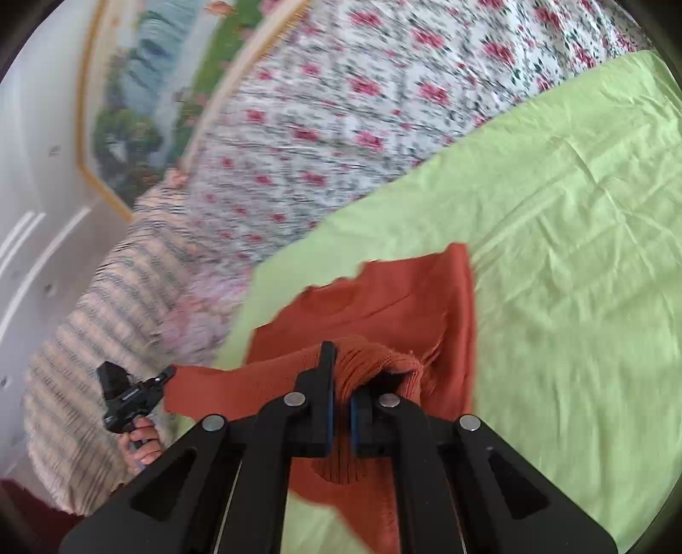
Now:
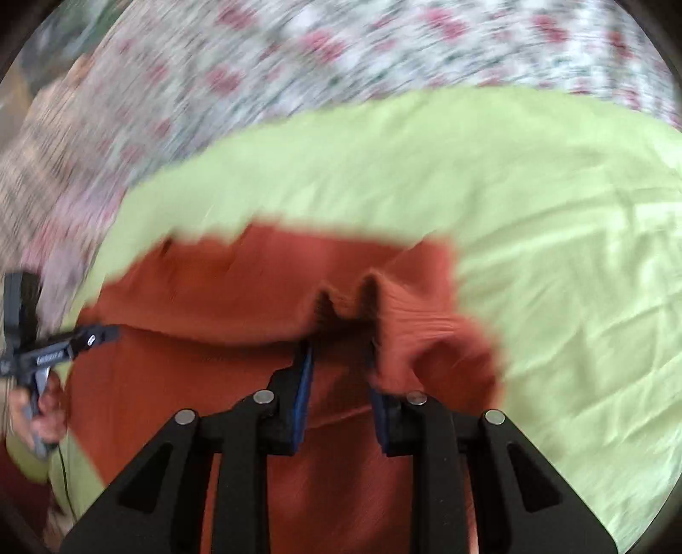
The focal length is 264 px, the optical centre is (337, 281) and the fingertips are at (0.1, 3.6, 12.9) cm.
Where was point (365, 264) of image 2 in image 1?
[425, 273]
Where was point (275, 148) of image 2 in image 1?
[365, 217]
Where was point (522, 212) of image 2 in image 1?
[509, 209]
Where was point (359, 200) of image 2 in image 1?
[421, 236]
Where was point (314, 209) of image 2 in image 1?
[398, 249]
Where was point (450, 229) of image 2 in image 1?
[470, 236]
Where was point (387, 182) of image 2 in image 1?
[434, 221]
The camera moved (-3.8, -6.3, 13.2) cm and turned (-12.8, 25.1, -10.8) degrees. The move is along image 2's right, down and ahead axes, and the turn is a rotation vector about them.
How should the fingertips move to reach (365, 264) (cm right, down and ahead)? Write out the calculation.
Same point in image 1: (425, 273)
Lens distortion: too large to triangulate
Depth ≈ 18.0 cm
Right of the camera = (x - centre x) · depth / focal length = (365 - 337) · 18.0 / 264 = 1.9 cm
Down from the camera = (y - centre y) · depth / focal length = (264 - 281) · 18.0 / 264 = -1.2 cm
From the fingertips = (right, down, depth) - fingertips = (1.9, -1.2, 18.0) - (0.1, 3.6, 12.9) = (1.8, -4.8, 5.1) cm
Between the fingers? no
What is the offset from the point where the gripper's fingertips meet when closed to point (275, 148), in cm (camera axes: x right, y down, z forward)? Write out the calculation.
Same point in image 1: (365, 217)
Lens distortion: too large to triangulate
Depth ≈ 27.7 cm
Right of the camera ≈ -7.3 cm
Down from the camera ≈ -15.8 cm
From the fingertips = (right, down, depth) - fingertips = (-7.3, -15.8, 27.7) - (0.1, 3.6, 12.9) = (-7.4, -19.4, 14.8) cm
Between the fingers? no
